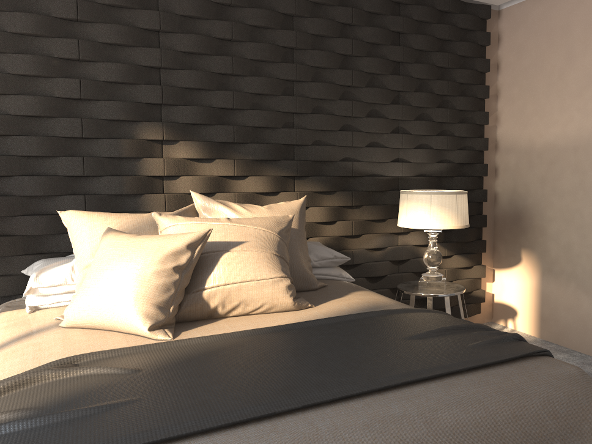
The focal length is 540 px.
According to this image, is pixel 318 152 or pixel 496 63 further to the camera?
pixel 496 63

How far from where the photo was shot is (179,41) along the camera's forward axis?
3107 millimetres

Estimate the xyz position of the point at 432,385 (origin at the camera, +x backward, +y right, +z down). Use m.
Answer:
(-1.54, 0.40, 0.48)

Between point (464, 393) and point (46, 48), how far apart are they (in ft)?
8.52

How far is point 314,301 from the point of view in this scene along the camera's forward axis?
8.19 ft

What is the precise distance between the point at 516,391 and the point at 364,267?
84.9 inches

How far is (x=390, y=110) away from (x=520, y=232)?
54.7 inches

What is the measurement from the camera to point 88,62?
296cm

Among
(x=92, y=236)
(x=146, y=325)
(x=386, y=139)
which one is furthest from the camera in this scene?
(x=386, y=139)

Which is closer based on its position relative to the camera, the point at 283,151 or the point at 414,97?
the point at 283,151

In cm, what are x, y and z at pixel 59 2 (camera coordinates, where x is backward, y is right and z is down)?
(-287, -118, -111)

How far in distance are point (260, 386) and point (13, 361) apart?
924mm

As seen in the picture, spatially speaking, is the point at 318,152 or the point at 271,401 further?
the point at 318,152

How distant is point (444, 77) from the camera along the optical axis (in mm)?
3860

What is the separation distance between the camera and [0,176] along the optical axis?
2.86 meters

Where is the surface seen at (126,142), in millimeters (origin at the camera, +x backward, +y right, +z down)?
(-3024, -900, -430)

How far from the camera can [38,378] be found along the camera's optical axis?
161 cm

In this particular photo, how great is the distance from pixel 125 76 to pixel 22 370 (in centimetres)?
172

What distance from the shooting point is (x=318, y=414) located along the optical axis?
139 cm

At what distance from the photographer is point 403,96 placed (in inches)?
147

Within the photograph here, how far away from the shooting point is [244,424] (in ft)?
4.44

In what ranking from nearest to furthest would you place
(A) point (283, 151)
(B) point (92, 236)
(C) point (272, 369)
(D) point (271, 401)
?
(D) point (271, 401), (C) point (272, 369), (B) point (92, 236), (A) point (283, 151)

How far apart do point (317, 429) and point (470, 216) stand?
120 inches
